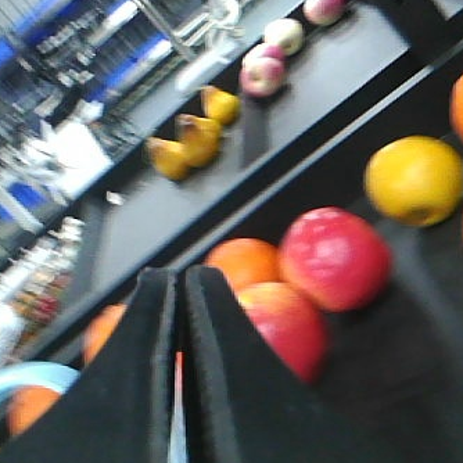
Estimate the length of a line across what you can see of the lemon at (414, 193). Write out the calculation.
True size ≈ 8.4 cm
Edges: (414, 136), (414, 225)
Size in the image = 225 - 136 = 89 px
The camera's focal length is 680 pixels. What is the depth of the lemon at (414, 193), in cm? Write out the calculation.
Depth = focal length · true size / size in the image = 680 · 8.4 / 89 = 64.2 cm
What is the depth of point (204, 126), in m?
1.363
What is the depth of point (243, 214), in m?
0.835
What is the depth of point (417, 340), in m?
0.554
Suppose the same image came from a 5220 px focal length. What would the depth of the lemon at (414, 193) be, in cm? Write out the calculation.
Depth = focal length · true size / size in the image = 5220 · 8.4 / 89 = 492.7 cm
